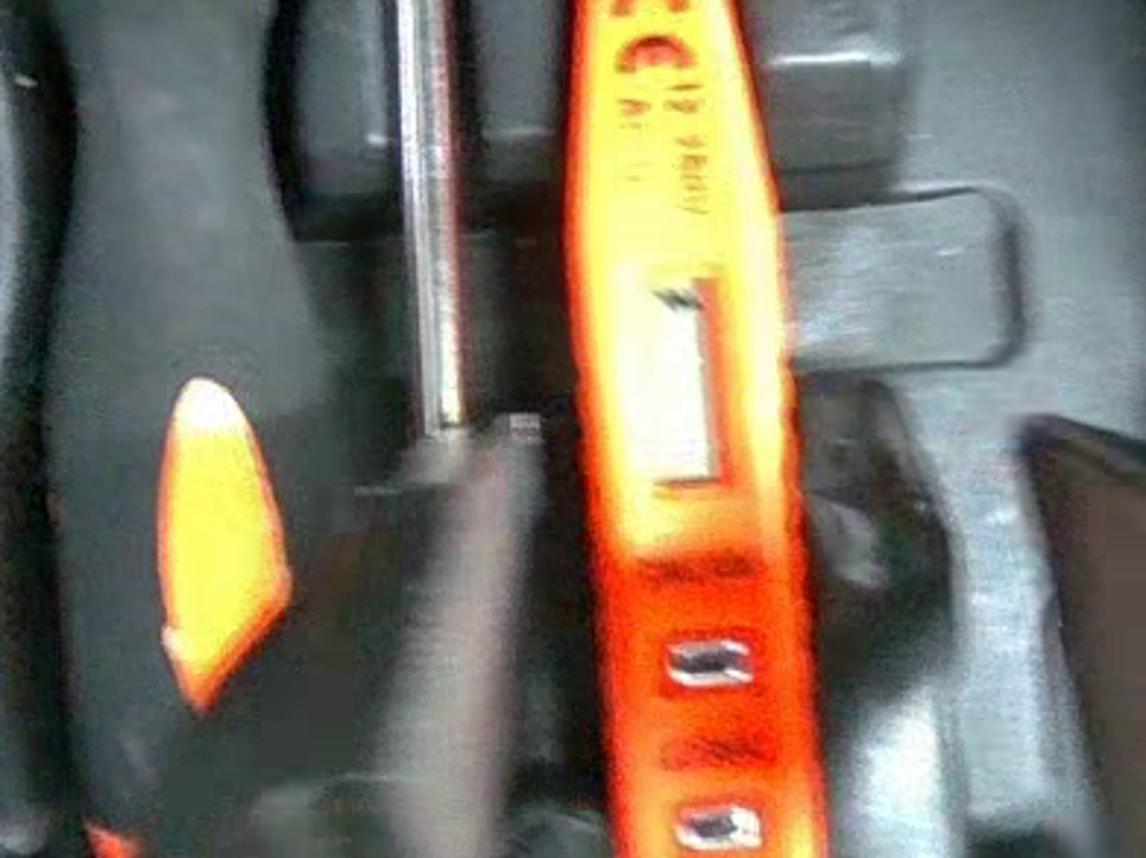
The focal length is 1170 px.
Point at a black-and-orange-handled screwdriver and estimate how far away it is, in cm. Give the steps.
Location: (180, 464)
Edge pixels: (63, 282), (300, 268)
Apparent size = sqrt((300 - 63)**2 + (282 - 268)**2) = 237 px
Actual size ~ 2.1 cm
Depth = focal length * actual size / apparent size = 1170 * 2.1 / 237 = 10.4 cm
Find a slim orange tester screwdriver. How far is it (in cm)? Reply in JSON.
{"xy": [675, 320], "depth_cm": 10.8}
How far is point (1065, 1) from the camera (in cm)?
14.0
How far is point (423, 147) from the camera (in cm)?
11.1
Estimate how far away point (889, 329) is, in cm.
13.4
